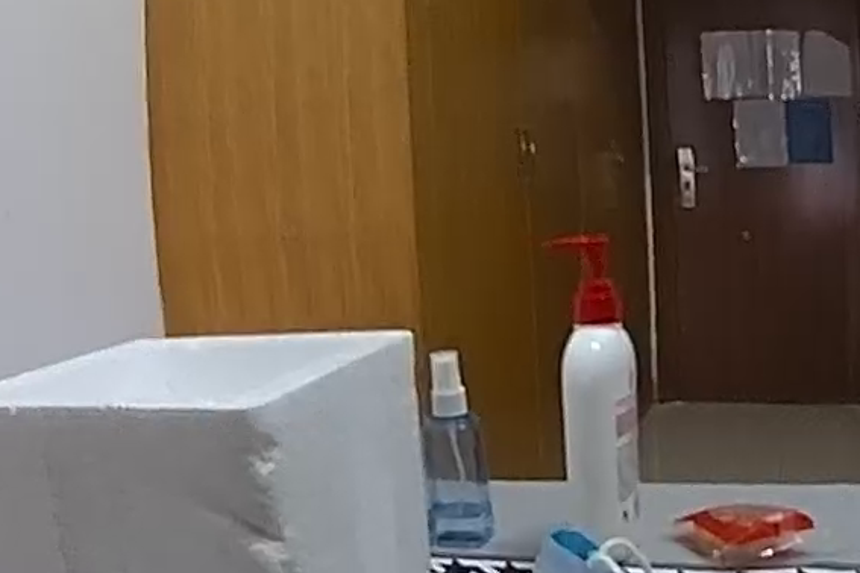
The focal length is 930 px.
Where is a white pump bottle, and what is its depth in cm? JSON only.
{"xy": [602, 407], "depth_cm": 54.6}
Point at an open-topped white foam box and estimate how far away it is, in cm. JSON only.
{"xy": [200, 543], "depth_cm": 33.4}
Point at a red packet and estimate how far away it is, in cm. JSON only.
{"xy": [747, 528], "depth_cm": 55.8}
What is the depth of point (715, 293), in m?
4.04
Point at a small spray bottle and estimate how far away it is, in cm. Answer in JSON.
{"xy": [458, 460], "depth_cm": 61.4}
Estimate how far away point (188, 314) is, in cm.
180.5
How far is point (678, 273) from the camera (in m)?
4.06
